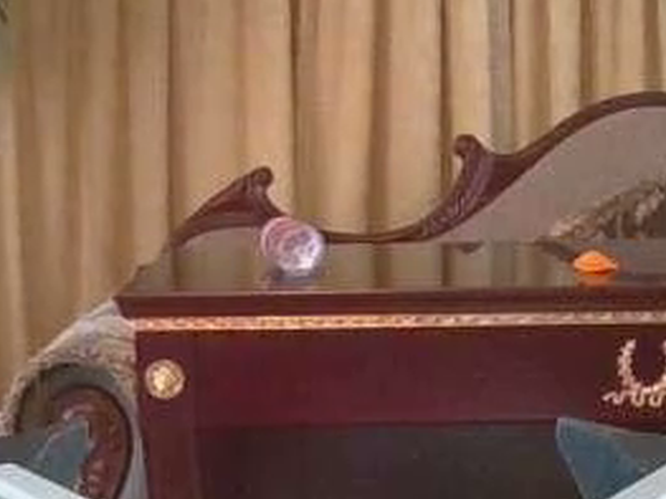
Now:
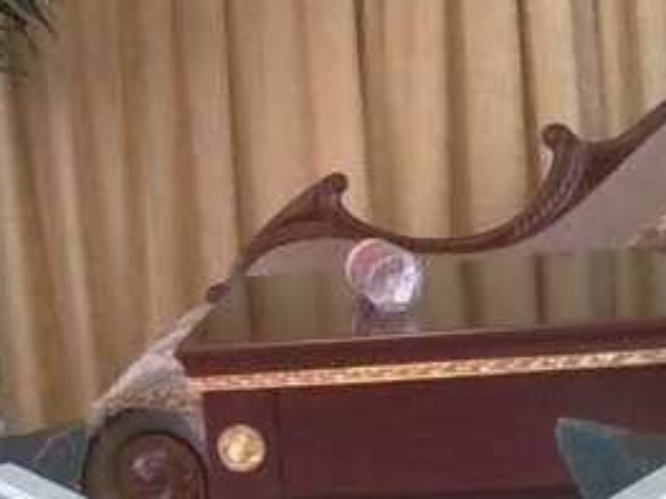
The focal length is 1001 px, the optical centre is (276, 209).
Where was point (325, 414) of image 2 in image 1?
[235, 354]
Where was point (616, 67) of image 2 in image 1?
[527, 87]
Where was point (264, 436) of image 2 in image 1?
[185, 371]
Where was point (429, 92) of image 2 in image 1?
[355, 99]
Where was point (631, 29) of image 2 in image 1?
[543, 53]
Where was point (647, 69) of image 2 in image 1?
[555, 91]
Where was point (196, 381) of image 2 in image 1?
[128, 322]
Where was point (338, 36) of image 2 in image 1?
[273, 41]
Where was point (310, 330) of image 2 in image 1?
[227, 286]
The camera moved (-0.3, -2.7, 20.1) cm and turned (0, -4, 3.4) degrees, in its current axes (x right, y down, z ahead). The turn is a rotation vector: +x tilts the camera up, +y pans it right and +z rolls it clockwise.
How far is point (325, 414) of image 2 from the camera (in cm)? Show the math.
In image 1: (235, 354)
Lens distortion: small
Corrected for the turn = (235, 354) rotated by (0, 4, -3.4) degrees = (314, 354)
Shift in y = 354 − 414 = -60 px
Pixels from centre = 354 − 209 = 145 px
Depth = (focal length × move down − pixels from centre × move ahead) ÷ shift = (1001 × (-2.7) − 145 × 20.1) ÷ (-60) = (-2702.7 − 2914.5) ÷ (-60) = -5617.2 ÷ (-60) = 93.6 cm
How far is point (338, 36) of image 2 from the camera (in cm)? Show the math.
In image 1: (273, 41)
Lens distortion: small
Corrected for the turn = (273, 41) rotated by (0, 4, -3.4) degrees = (333, 39)
Shift in x = 333 − 338 = -5 px, too small to triangulate
Estimated depth ≈ 300.4 cm
